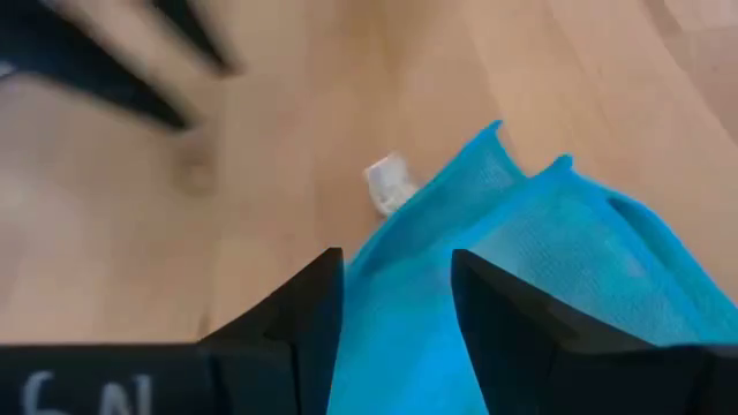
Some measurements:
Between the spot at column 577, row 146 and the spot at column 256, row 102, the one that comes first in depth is the spot at column 577, row 146.
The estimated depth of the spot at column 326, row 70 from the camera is 21.2cm.
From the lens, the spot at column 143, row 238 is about 17.5cm away.
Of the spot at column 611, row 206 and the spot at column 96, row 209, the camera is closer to the spot at column 611, row 206.
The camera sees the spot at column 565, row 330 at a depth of 6.1cm.
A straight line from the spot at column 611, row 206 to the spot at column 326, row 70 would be 15.8cm long.
